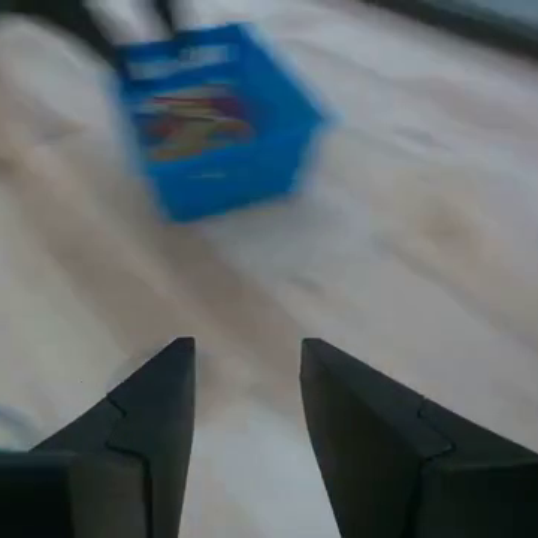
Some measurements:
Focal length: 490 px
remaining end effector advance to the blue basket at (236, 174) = 19.3 centimeters
